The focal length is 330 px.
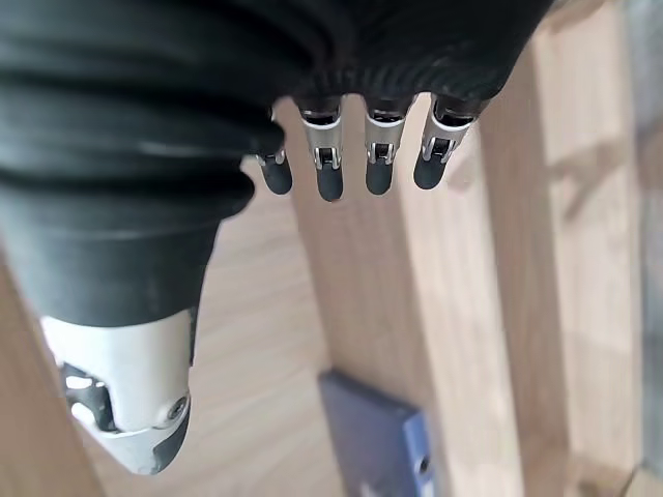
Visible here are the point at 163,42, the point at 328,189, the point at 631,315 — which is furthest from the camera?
the point at 631,315

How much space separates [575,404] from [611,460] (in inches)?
4.66

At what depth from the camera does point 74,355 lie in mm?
60

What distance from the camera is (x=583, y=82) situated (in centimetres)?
50.9

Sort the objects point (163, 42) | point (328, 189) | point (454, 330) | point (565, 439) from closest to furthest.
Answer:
point (163, 42)
point (328, 189)
point (454, 330)
point (565, 439)

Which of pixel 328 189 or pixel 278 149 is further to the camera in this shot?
pixel 328 189

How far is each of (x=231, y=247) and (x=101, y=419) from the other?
16.93 inches

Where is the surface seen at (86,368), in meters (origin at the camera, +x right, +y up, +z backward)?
(-0.043, -0.020, -0.062)

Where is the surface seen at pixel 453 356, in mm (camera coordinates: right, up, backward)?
(161, -107, -380)

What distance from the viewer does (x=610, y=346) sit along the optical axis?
1.913 feet

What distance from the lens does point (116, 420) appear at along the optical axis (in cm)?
6.8

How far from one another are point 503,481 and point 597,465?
430 millimetres

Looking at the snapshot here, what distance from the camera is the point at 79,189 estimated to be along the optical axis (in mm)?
46

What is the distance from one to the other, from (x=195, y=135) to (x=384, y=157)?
141 mm

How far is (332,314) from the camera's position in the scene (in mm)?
553

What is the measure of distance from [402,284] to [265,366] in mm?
266

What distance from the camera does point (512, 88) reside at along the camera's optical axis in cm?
58.4

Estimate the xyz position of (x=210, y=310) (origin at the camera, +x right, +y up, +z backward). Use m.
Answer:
(-0.150, -0.065, -0.470)

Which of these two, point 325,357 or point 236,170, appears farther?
point 325,357

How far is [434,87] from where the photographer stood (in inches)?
3.25

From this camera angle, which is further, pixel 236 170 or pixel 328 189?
pixel 328 189

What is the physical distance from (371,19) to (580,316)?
0.747 m

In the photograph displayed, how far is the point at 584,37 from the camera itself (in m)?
0.489
